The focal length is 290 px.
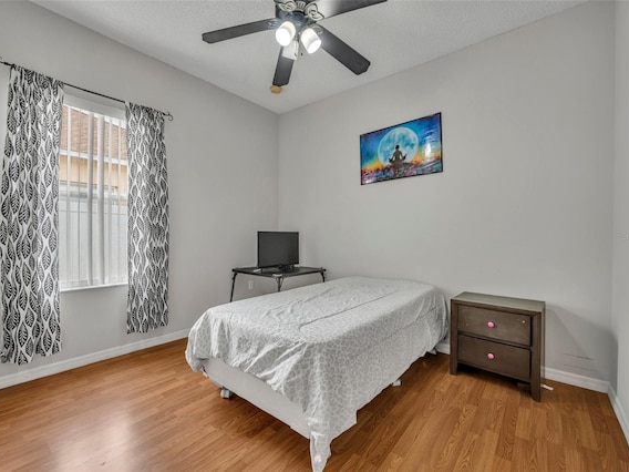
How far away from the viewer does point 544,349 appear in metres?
2.32

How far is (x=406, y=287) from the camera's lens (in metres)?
2.73

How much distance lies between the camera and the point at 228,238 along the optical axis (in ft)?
11.8

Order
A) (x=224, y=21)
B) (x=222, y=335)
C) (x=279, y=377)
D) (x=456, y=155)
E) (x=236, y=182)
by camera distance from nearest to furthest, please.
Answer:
(x=279, y=377)
(x=222, y=335)
(x=224, y=21)
(x=456, y=155)
(x=236, y=182)

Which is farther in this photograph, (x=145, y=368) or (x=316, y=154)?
(x=316, y=154)

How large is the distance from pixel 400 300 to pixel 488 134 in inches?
65.9

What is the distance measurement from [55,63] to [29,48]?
162mm

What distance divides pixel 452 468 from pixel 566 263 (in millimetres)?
1781

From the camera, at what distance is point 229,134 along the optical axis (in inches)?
142

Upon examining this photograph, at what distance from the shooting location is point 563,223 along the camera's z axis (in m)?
2.29

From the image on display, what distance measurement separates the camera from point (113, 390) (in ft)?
6.81

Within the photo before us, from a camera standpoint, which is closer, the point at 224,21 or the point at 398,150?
the point at 224,21

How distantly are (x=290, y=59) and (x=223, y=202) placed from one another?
1938 millimetres

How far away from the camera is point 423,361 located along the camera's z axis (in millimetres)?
2658

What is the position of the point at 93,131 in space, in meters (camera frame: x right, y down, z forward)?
(-1.97, -0.93, 2.53)

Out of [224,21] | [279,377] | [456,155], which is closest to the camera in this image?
[279,377]

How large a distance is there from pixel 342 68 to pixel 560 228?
244 cm

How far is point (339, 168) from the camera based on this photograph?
3.62 metres

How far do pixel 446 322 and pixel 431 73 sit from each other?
7.99ft

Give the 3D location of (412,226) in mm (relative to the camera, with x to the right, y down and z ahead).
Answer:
(1009, -98, 3040)

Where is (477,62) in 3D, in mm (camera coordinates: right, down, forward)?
(1466, -1563, 2662)

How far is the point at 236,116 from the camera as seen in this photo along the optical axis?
12.1ft

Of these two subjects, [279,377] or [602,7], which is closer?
[279,377]
